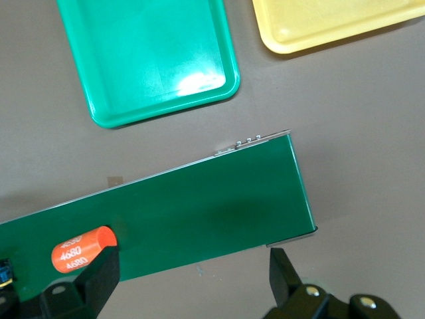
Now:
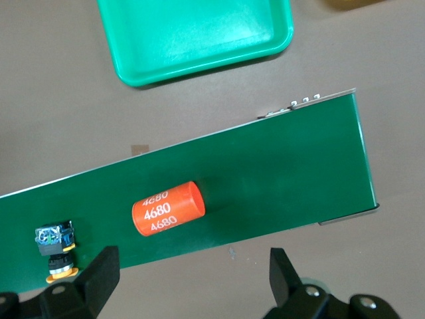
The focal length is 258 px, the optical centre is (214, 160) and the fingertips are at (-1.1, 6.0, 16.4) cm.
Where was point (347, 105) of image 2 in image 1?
[284, 144]
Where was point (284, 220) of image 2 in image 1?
[236, 243]
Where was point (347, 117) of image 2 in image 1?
[285, 155]
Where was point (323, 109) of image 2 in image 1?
[263, 149]
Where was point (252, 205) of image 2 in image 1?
[206, 230]
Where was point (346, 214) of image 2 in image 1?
[288, 237]
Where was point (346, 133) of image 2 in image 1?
[284, 168]
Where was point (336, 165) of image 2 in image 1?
[277, 195]
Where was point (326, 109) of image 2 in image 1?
[266, 148]
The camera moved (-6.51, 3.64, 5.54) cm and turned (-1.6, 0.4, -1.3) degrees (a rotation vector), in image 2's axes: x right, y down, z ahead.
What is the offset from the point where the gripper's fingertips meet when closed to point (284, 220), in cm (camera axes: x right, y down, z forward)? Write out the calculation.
Same point in image 1: (236, 243)
Lens distortion: small
Corrected for the turn = (236, 243) rotated by (1.6, -0.4, 1.3) degrees = (232, 236)
Disparity in x = 232 - 284 = -52 px
Pixels from centre = 232 - 214 = 18 px
Depth = (focal length * move right - pixels from centre * move ahead) / disparity = (258 * (-6.51) - 18 * 5.54) / (-52) = (-1679.58 - 99.72) / (-52) = -1779.3 / (-52) = 34.2 cm
Right of the camera = (x - centre x) * depth / focal length = (284 - 214) * 34.2 / 258 = 9.3 cm
Down from the camera = (y - centre y) * depth / focal length = (220 - 160) * 34.2 / 258 = 8.0 cm
Offset = (right, down, depth) - fingertips = (9.3, 8.0, 34.2) - (-1.1, 6.0, 16.4) = (10.4, 2.0, 17.8) cm
Would the fingertips close on that exact spot? no
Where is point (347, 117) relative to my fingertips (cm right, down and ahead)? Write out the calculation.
Same point in image 1: (285, 155)
Lens distortion: small
Corrected for the turn = (285, 155) rotated by (1.6, -0.4, 1.3) degrees = (283, 149)
Disparity in x = 283 - 347 = -64 px
Pixels from centre = 283 - 214 = 69 px
Depth = (focal length * move right - pixels from centre * move ahead) / disparity = (258 * (-6.51) - 69 * 5.54) / (-64) = (-1679.58 - 382.26) / (-64) = -2061.84 / (-64) = 32.2 cm
Right of the camera ≈ 16.8 cm
Down from the camera ≈ -5.4 cm
Offset = (right, down, depth) - fingertips = (16.8, -5.4, 32.2) - (-1.1, 6.0, 16.4) = (17.9, -11.4, 15.8) cm
Would the fingertips close on that exact spot? no
